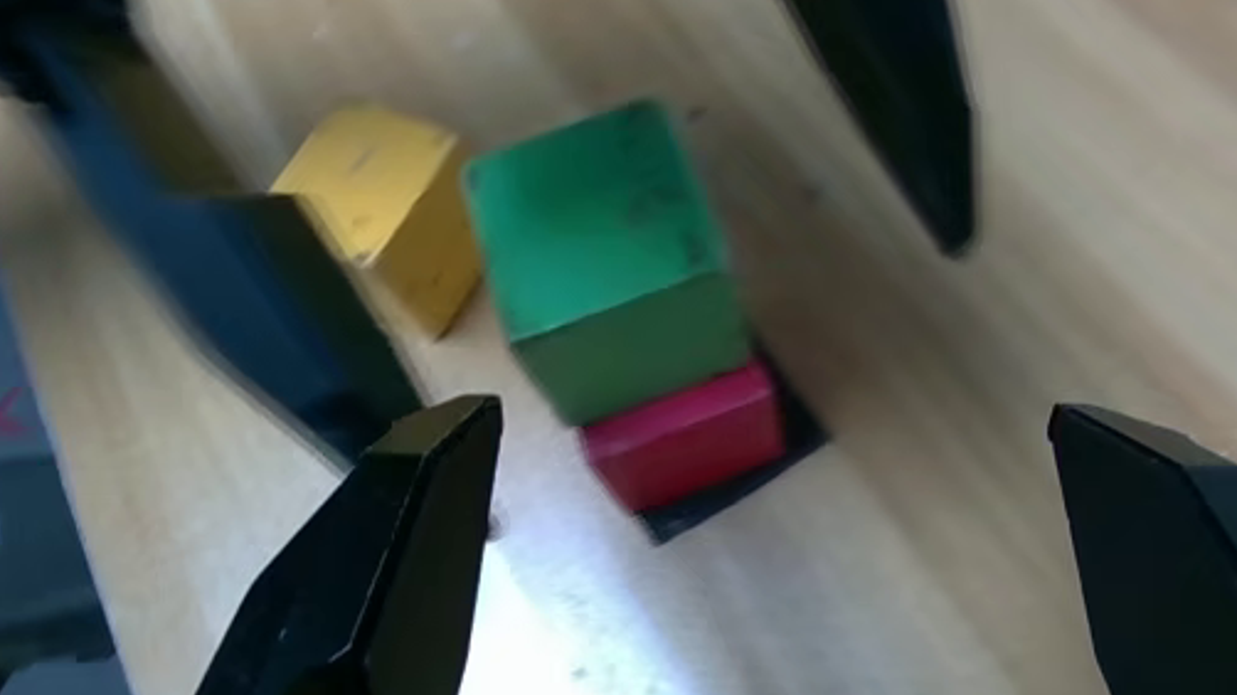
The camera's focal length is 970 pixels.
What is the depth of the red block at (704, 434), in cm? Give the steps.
Actual size ≈ 4.0 cm
Edge pixels: (599, 477), (780, 404)
Size in pixels = √((780 − 599)² + (477 − 404)²) = 195 px
Depth = focal length × actual size ÷ size in pixels = 970 × 4.0 ÷ 195 = 19.9 cm
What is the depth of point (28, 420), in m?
1.209
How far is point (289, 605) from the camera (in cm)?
8.4
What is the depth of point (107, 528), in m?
0.250
